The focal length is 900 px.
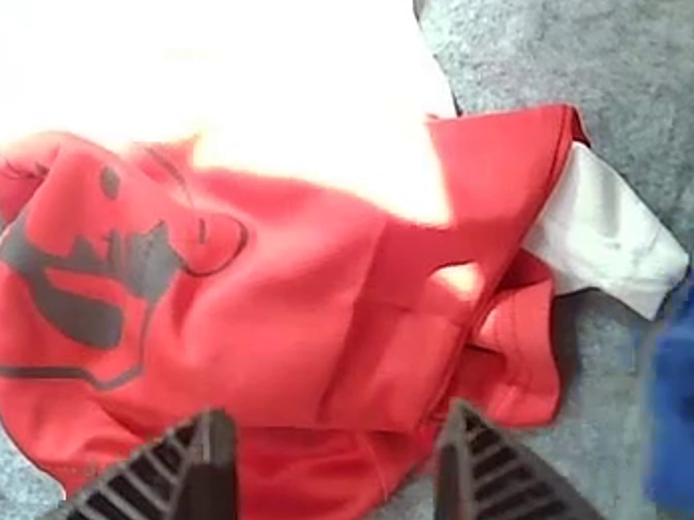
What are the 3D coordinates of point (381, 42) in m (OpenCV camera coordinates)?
(0.012, -0.079, 0.330)

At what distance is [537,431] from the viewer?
0.944 feet

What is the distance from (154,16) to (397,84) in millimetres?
118

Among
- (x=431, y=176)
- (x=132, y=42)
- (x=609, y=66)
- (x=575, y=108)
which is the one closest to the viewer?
(x=431, y=176)

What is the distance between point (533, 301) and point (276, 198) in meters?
0.083

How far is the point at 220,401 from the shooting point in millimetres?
258

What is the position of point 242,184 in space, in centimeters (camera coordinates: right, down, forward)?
(-3.2, -2.3, 27.2)

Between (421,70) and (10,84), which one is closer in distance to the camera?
(421,70)

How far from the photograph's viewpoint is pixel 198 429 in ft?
0.414

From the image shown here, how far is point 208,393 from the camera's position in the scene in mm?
257

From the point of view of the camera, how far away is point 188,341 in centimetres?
25.7

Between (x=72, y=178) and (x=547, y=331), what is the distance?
0.150 meters

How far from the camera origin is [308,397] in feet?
0.875

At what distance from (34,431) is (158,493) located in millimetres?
207

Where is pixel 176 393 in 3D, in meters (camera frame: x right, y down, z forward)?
(-0.050, 0.039, 0.259)

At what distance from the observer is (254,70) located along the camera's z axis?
13.78 inches

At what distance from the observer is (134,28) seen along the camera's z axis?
37.8cm

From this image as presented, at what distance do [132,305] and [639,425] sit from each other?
15.8cm

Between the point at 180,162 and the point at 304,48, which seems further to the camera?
the point at 304,48

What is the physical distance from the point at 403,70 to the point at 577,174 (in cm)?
8.2

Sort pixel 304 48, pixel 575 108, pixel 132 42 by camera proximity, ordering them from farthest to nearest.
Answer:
pixel 132 42, pixel 304 48, pixel 575 108

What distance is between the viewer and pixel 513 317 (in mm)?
273

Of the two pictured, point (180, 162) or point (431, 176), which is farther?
point (180, 162)
